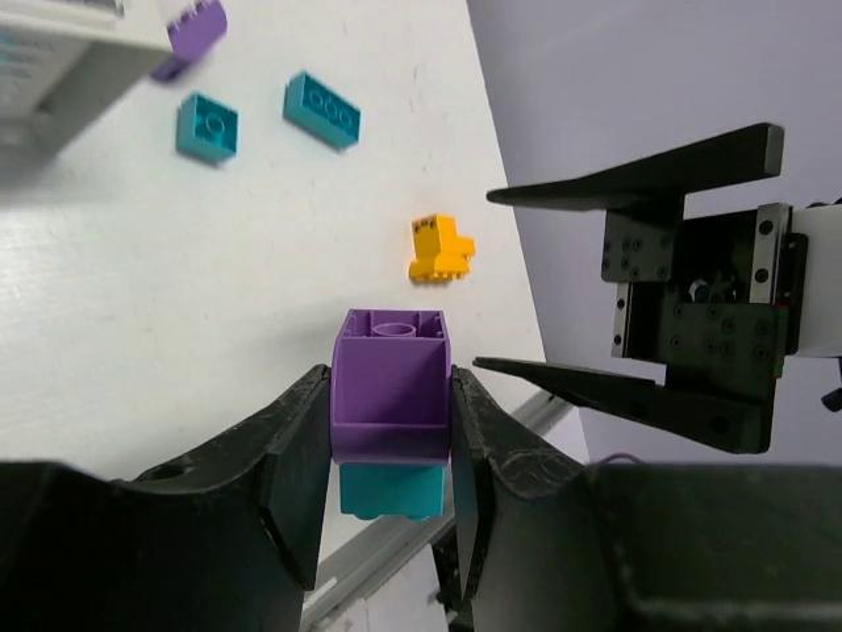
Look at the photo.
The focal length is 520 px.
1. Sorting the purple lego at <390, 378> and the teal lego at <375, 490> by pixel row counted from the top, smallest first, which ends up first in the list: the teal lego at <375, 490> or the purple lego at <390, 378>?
the purple lego
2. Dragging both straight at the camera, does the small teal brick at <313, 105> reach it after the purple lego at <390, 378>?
yes
